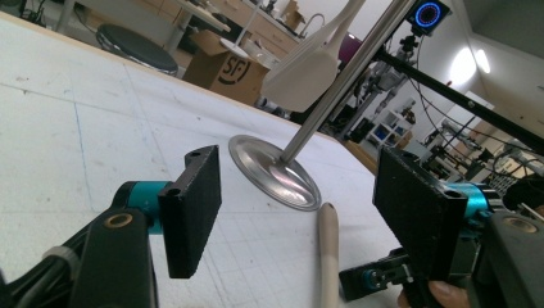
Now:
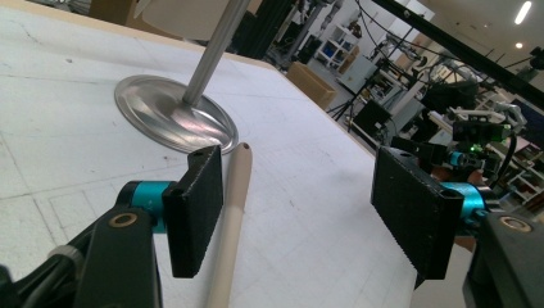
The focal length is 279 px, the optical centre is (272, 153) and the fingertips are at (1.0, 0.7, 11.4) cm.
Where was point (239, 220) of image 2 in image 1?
[336, 269]
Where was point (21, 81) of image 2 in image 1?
[173, 129]
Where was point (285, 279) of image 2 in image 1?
out of view
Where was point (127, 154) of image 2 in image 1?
[242, 196]
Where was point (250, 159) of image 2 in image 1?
[337, 219]
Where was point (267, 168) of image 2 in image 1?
[347, 230]
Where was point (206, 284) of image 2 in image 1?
out of view
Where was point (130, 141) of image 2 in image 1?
[242, 186]
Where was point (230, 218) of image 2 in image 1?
[328, 265]
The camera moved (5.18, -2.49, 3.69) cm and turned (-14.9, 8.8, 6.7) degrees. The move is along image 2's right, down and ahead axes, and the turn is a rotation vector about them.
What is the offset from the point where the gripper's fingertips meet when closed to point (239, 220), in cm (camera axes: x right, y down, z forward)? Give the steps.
In image 1: (336, 269)
Lens distortion: small
With the camera's turn undone = (336, 269) rotated by (14.9, -8.8, -6.7) degrees = (297, 184)
Parallax in x = 297 - 239 = 58 px
Pixels from centre = 297 - 272 = 25 px
Depth = (focal length · move right - pixels from centre · move ahead) / parallax = (279 · 5.18 - 25 · 3.69) / 58 = (1445.22 - 92.25) / 58 = 1352.97 / 58 = 23.3 cm
Right of the camera = (x - centre x) · depth / focal length = (239 - 272) · 23.3 / 279 = -2.8 cm
Down from the camera = (y - centre y) · depth / focal length = (220 - 153) · 23.3 / 279 = 5.6 cm
From the fingertips = (right, down, depth) - fingertips = (-2.8, 5.6, 23.3) - (1.0, 0.7, 11.4) = (-3.8, 4.9, 11.9) cm
Between the fingers? no
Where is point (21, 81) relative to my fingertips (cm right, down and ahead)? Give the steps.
In image 1: (173, 129)
Lens distortion: small
With the camera's turn undone = (173, 129) rotated by (14.9, -8.8, -6.7) degrees = (107, 64)
Parallax in x = 107 - 21 = 86 px
Pixels from centre = 107 - 272 = -165 px
Depth = (focal length · move right - pixels from centre · move ahead) / parallax = (279 · 5.18 - (-165) · 3.69) / 86 = (1445.22 - (-608.85)) / 86 = 2054.07 / 86 = 23.9 cm
Right of the camera ≈ -21.7 cm
Down from the camera ≈ -6.3 cm
From the fingertips = (right, down, depth) - fingertips = (-21.7, -6.3, 23.9) - (1.0, 0.7, 11.4) = (-22.7, -7.0, 12.5) cm
Between the fingers? no
